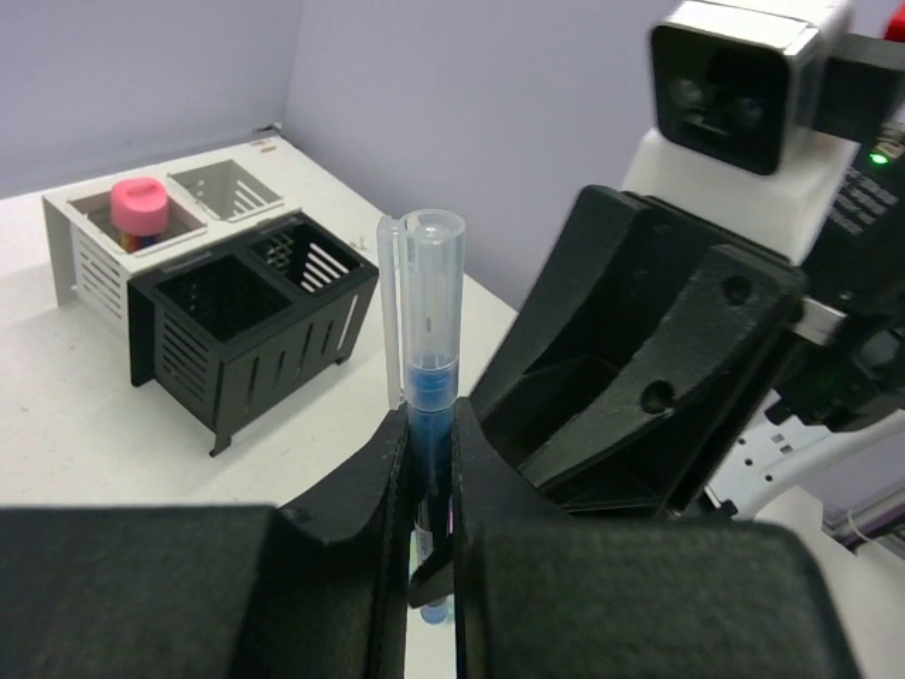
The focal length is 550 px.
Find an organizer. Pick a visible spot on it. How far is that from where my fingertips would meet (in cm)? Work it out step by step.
Where the fingertips would meet: at (430, 435), depth: about 14.8 cm
Organizer: at (252, 307), depth: about 49.7 cm
Ahead = object depth - fingertip depth = 49.7 - 14.8 = 34.9 cm
Right of the fingertips: about -18.1 cm
Down from the fingertips: about -5.7 cm
Distance = sqrt(ahead^2 + right^2 + down^2) = sqrt(34.9^2 + (-18.1)^2 + (-5.7)^2) = 39.7 cm
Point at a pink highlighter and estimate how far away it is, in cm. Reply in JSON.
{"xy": [139, 201], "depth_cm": 44.9}
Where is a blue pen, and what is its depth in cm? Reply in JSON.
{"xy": [422, 244], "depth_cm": 9.4}
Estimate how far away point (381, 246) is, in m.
0.752
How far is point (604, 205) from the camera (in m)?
0.161
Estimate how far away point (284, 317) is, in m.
0.450
